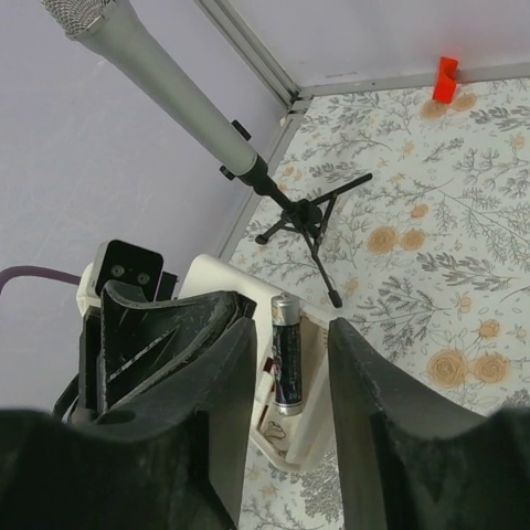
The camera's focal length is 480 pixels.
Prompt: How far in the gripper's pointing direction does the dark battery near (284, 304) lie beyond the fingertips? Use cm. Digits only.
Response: 1.4

